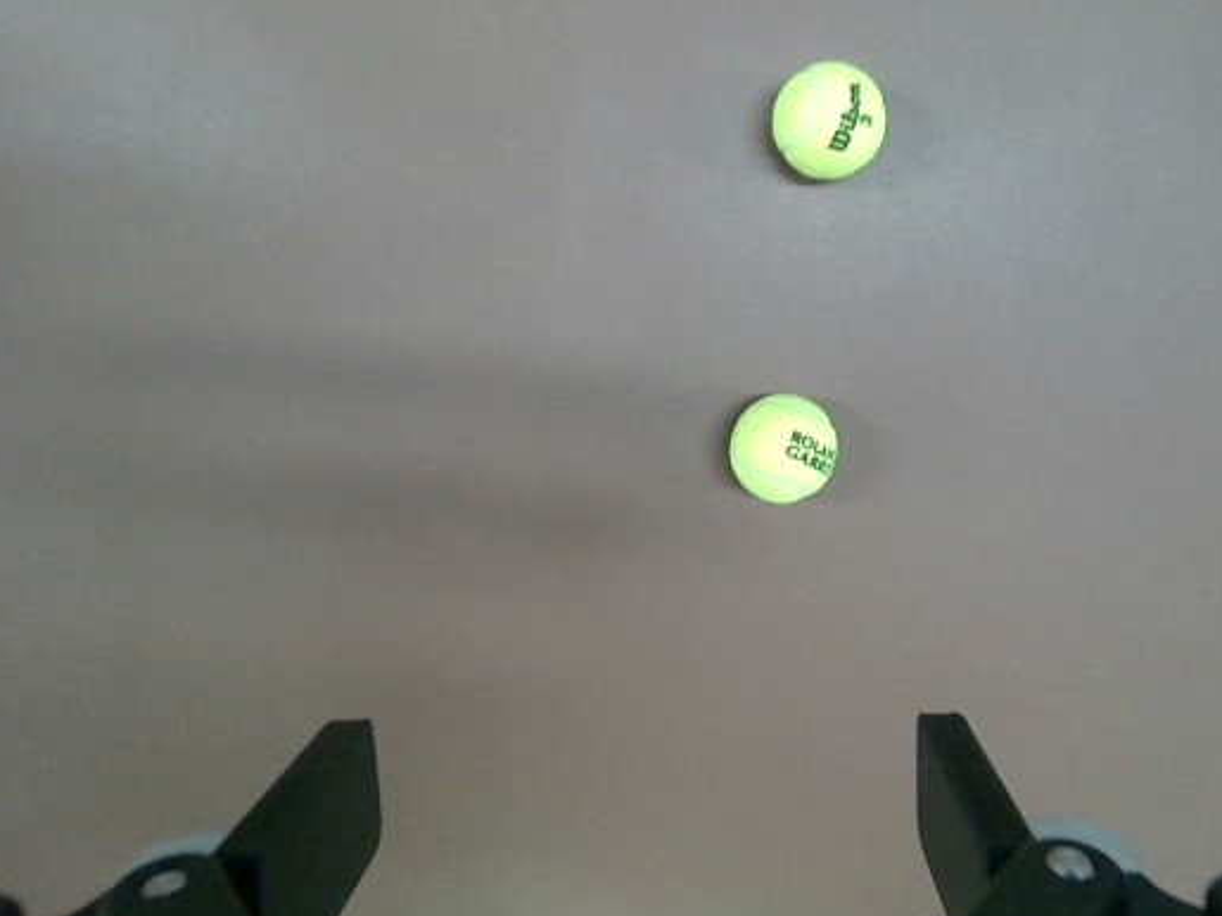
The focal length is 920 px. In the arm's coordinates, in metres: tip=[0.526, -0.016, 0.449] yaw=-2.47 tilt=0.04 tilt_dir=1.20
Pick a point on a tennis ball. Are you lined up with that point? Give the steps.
Tennis ball: at (826, 115)
Spot straight below the gripper: (710, 393)
Gap right in the image ≈ 0.071 m
Gap up in the image ≈ 0.171 m
Image right, in the arm's axes = (cos(yaw), sin(yaw)) = (cos(-2.47), sin(-2.47)) = (-0.783, -0.622)
Image up, in the arm's axes = (-sin(yaw), cos(yaw)) = (0.622, -0.783)
Move = gap right × image right + gap up × image up = 0.071 × (-0.783, -0.622) + 0.171 × (0.622, -0.783) = (0.051, -0.178) m
Target = tip + move = (0.526, -0.016) + (0.051, -0.178) = (0.577, -0.194) m
Distance to move = √(0.051² + (-0.178)²) = 0.185 m
Lined up (within 0.02 m)? 0.185 ≥ 0.02, so no
